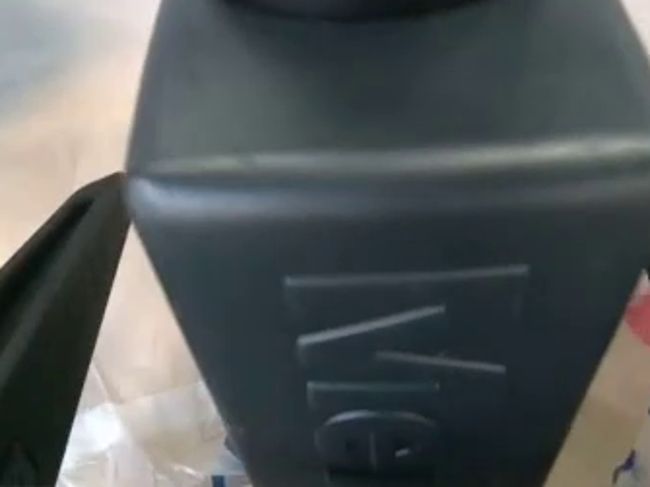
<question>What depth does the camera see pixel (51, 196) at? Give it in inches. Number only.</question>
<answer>6.6</answer>
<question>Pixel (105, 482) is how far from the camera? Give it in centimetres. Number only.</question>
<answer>12.1</answer>
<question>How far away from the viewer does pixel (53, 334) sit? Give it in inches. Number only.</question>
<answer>3.5</answer>
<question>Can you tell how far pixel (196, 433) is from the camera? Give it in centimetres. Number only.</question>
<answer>12.4</answer>
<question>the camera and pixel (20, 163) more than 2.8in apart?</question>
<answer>Yes</answer>
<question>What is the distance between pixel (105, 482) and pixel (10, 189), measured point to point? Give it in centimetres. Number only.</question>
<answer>8.9</answer>
